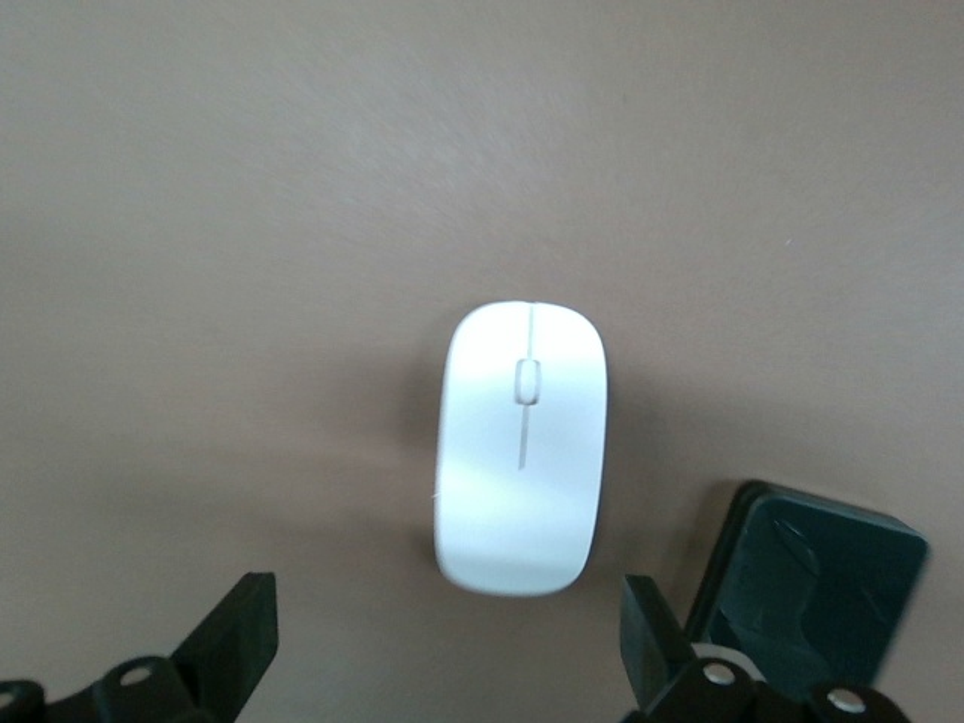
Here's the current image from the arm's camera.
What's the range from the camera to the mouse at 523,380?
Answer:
20.9 cm
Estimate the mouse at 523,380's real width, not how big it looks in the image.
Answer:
5.9 cm
